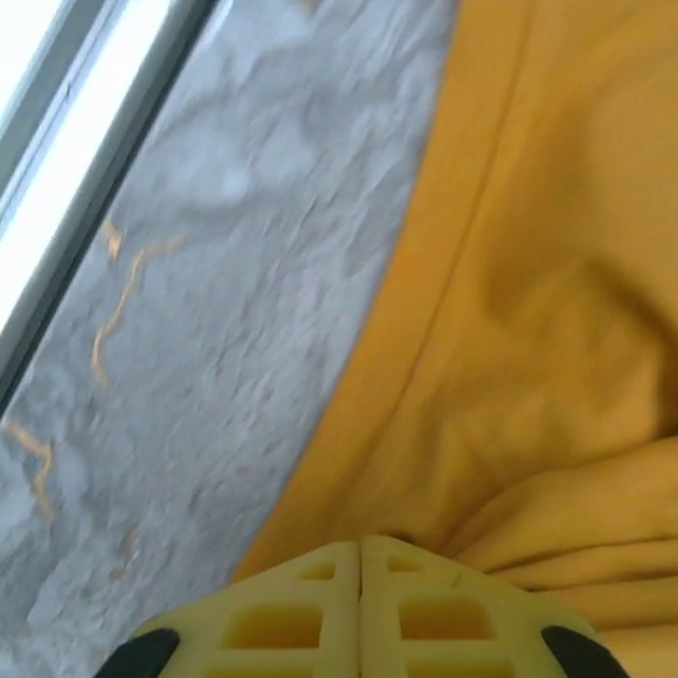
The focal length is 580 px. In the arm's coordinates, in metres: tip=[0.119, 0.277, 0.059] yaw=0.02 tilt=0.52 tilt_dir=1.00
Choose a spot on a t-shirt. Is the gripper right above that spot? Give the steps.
T-shirt: at (616, 333)
Spot straight below the gripper: (305, 502)
Gap right in the image ≈ 0.069 m
Gap up in the image ≈ 0.038 m
Image right, in the arm's axes = (cos(yaw), sin(yaw)) = (cos(0.02), sin(0.02)) = (1.000, 0.020)
Image up, in the arm's axes = (-sin(yaw), cos(yaw)) = (-0.020, 1.000)
Move = gap right * image right + gap up * image up = 0.069 * (1.000, 0.020) + 0.038 * (-0.020, 1.000) = (0.068, 0.039) m
Target = tip + move = (0.119, 0.277) + (0.068, 0.039) = (0.187, 0.316) m
Distance to move = sqrt(0.068^2 + 0.039^2) = 0.078 m
Lined up (within 0.02 m)? 0.078 >= 0.02, so no
